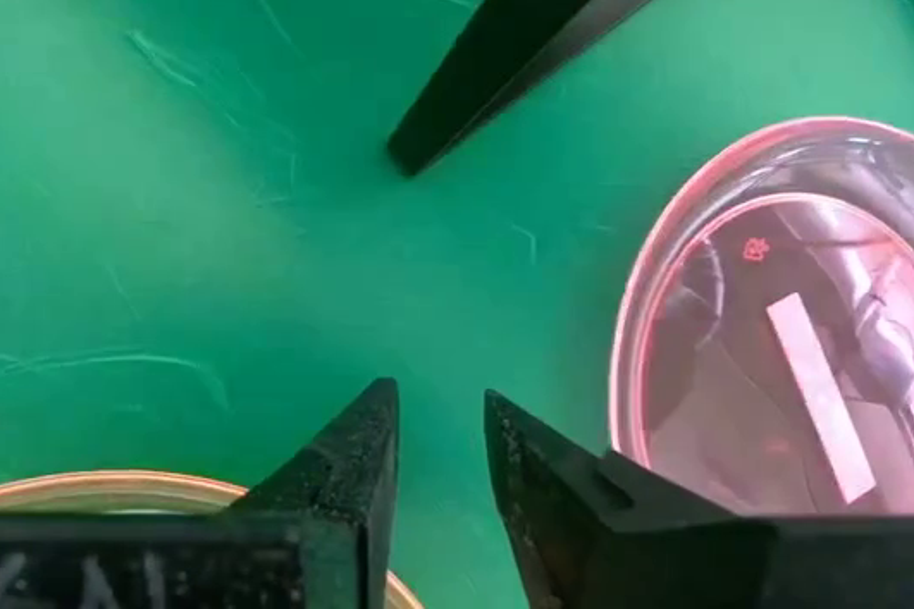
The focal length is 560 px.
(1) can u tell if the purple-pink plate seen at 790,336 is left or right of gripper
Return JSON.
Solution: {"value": "right"}
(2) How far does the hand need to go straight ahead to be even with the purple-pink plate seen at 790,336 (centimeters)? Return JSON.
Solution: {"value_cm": 4.5}
